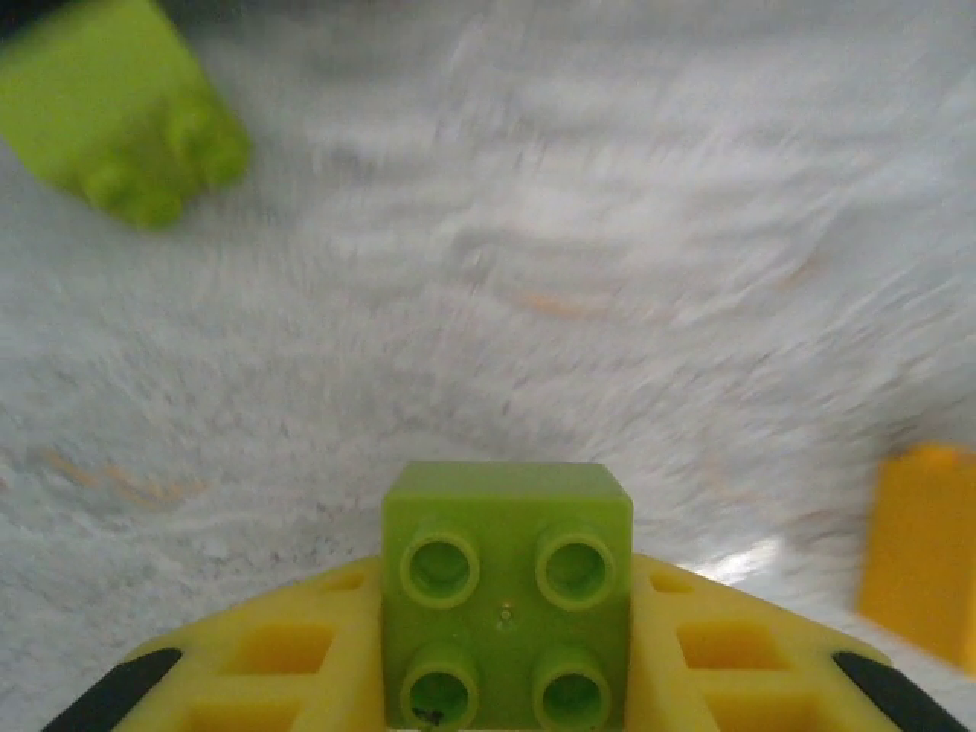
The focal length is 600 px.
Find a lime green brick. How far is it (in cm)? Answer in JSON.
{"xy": [507, 555], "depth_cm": 7.3}
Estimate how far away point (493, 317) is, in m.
0.133
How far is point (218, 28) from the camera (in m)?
0.128
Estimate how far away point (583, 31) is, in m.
0.137
